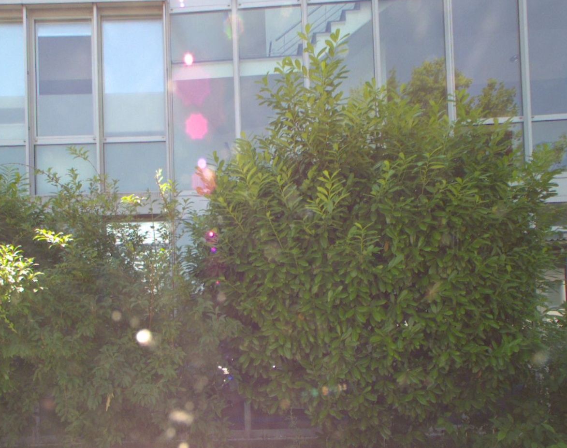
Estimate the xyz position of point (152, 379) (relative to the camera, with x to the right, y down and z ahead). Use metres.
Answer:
(-1.03, 1.19, 3.48)

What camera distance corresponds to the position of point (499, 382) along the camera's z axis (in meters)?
4.40

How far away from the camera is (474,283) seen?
406 centimetres

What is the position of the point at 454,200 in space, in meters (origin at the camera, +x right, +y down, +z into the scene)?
(1.35, -0.15, 4.12)

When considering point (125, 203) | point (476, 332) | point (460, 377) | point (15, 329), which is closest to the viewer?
point (15, 329)

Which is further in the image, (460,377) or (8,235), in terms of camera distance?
(460,377)

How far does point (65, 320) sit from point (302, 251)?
6.50 feet

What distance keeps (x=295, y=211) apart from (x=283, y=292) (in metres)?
0.66

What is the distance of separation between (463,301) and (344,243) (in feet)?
3.55

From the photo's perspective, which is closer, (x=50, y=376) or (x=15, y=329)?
(x=15, y=329)

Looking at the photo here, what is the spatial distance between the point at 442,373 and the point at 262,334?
5.51 ft

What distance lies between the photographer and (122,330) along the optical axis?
3982mm

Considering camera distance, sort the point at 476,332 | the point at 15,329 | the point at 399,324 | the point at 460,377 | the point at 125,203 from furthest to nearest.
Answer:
1. the point at 460,377
2. the point at 476,332
3. the point at 399,324
4. the point at 125,203
5. the point at 15,329

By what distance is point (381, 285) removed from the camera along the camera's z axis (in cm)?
380

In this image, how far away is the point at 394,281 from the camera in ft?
12.8

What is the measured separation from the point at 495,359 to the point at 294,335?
63.1 inches

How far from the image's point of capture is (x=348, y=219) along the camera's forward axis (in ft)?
13.7

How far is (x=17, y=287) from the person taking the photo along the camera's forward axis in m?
3.17

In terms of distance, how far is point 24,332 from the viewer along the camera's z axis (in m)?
3.08

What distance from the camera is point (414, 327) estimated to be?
3.86m

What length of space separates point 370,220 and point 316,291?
2.31 feet

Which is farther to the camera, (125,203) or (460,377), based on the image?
(460,377)

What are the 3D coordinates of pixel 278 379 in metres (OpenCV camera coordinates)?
(-0.03, 1.32, 3.94)
